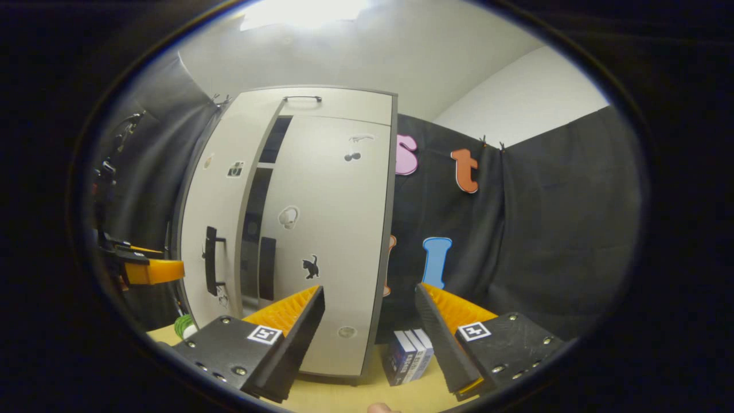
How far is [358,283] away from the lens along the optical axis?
0.367 meters

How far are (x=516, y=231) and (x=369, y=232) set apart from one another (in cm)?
85.0

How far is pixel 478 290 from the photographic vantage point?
0.782 m

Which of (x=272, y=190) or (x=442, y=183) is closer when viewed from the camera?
(x=272, y=190)

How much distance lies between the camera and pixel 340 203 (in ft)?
1.283

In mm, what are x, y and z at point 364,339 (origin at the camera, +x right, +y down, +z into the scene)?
(-8, 358, 347)

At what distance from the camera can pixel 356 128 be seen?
42.5 cm

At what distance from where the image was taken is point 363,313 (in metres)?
0.357

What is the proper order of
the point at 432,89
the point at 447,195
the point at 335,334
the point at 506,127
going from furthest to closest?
1. the point at 432,89
2. the point at 506,127
3. the point at 447,195
4. the point at 335,334

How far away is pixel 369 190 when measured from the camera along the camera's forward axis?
0.404 m

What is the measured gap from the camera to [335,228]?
381 millimetres

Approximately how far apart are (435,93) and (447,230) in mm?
1791

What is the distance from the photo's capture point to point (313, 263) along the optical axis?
1.186 feet

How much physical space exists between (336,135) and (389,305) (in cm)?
76.7

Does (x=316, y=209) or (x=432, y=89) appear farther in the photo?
(x=432, y=89)

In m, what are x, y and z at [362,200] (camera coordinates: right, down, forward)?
(-0.012, -0.025, 0.398)

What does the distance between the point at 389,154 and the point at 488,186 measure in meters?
0.746

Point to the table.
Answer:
(344, 396)
